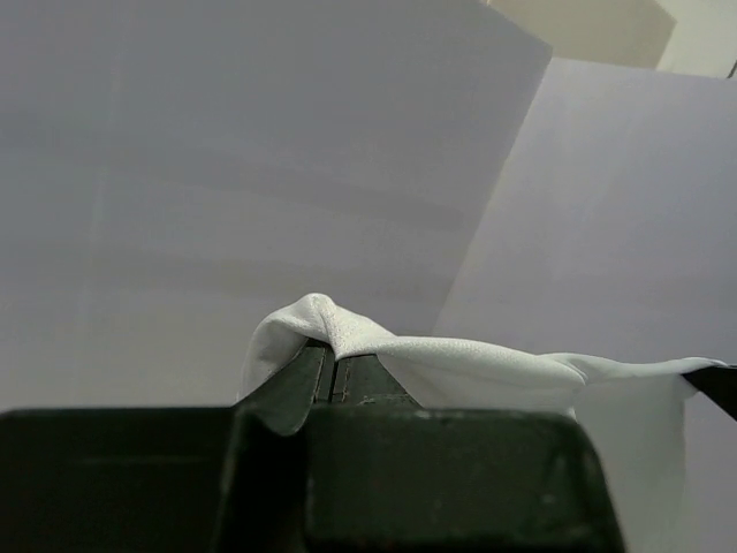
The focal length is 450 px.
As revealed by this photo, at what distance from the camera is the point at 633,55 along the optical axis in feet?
4.71

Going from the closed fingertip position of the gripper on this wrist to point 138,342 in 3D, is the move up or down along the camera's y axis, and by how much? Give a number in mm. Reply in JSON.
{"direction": "down", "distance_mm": 94}

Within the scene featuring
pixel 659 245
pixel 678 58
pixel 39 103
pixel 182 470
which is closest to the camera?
pixel 182 470

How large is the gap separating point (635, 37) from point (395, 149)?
3.501 feet

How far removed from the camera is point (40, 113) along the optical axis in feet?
1.92

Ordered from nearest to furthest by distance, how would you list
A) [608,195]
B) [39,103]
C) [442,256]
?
[39,103], [608,195], [442,256]

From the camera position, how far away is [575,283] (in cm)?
93.0

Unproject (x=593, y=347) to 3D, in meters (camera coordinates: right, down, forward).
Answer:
(0.464, 0.132, 0.892)

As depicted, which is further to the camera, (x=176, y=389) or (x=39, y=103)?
(x=176, y=389)

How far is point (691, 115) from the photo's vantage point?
31.91 inches

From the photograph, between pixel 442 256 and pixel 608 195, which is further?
pixel 442 256

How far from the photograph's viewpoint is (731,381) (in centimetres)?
42.3

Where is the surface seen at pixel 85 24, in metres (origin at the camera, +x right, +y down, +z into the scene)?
(-0.349, -0.326, 0.570)

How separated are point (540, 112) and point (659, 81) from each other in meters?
0.24

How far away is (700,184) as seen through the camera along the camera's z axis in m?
0.78

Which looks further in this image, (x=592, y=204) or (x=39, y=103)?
(x=592, y=204)

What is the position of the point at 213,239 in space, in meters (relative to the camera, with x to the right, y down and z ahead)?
(-0.256, -0.073, 0.791)

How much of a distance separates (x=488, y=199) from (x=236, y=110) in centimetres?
65.1

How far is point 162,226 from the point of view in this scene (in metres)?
0.73

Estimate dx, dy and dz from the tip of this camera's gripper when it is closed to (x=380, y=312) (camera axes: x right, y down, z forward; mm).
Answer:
(56, 60, 947)

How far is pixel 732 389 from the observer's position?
0.42 metres

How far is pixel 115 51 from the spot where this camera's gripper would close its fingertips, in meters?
0.64

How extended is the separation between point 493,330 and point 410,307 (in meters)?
0.21

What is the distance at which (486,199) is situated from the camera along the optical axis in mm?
1106

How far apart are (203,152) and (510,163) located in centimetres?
71.6

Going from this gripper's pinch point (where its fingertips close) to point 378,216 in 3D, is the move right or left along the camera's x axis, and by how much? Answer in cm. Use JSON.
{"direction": "right", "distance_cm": 4.4}

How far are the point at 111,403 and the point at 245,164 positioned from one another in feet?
1.67
